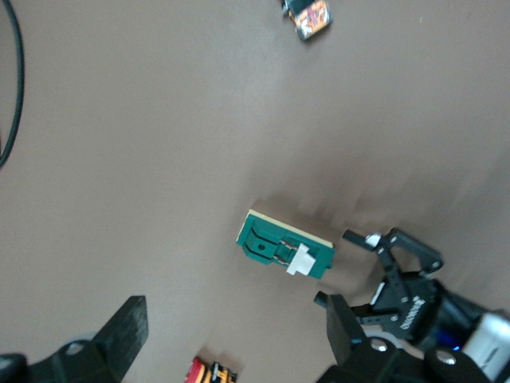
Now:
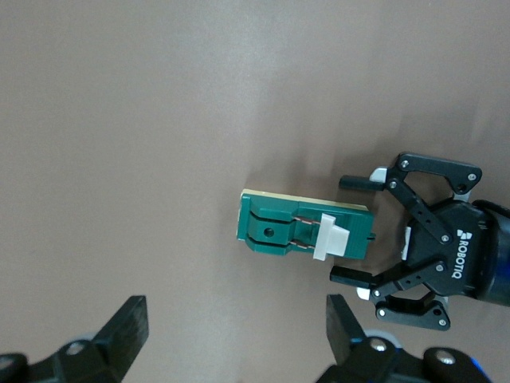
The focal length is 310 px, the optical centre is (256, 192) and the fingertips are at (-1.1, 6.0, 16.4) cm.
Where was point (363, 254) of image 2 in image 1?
[320, 277]
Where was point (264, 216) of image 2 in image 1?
[261, 236]
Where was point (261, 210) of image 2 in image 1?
[260, 231]
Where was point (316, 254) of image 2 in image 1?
[289, 269]
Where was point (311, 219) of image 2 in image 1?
[292, 245]
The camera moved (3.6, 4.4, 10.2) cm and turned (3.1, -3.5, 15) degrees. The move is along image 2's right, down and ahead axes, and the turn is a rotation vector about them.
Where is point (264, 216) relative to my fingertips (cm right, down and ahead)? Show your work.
Match in image 1: (261, 236)
Lens distortion: small
Corrected for the turn = (261, 236) rotated by (-3.1, 3.5, -15) degrees = (293, 248)
Shift in y = 248 - 216 = 32 px
Pixels from centre = 248 - 192 = 56 px
Depth = (focal length * move down - pixels from centre * move ahead) / shift = (310 * 4.4 - 56 * 10.2) / 32 = (1364 - 571.2) / 32 = 792.8 / 32 = 24.8 cm
Right of the camera = (x - centre x) * depth / focal length = (264 - 256) * 24.8 / 310 = 0.6 cm
Down from the camera = (y - centre y) * depth / focal length = (216 - 192) * 24.8 / 310 = 1.9 cm
Offset = (right, down, depth) - fingertips = (0.6, 1.9, 24.8) - (-1.1, 6.0, 16.4) = (1.7, -4.1, 8.4) cm
Would closing now pinch that exact spot? no
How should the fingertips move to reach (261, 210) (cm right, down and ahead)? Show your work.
Match in image 1: (260, 231)
Lens distortion: small
Corrected for the turn = (260, 231) rotated by (-3.1, 3.5, -15) degrees = (291, 243)
Shift in y = 243 - 210 = 33 px
Pixels from centre = 243 - 192 = 51 px
Depth = (focal length * move down - pixels from centre * move ahead) / shift = (310 * 4.4 - 51 * 10.2) / 33 = (1364 - 520.2) / 33 = 843.8 / 33 = 25.6 cm
Right of the camera = (x - centre x) * depth / focal length = (261 - 256) * 25.6 / 310 = 0.4 cm
Down from the camera = (y - centre y) * depth / focal length = (210 - 192) * 25.6 / 310 = 1.5 cm
Offset = (right, down, depth) - fingertips = (0.4, 1.5, 25.6) - (-1.1, 6.0, 16.4) = (1.5, -4.5, 9.2) cm
Would closing now pinch that exact spot? no
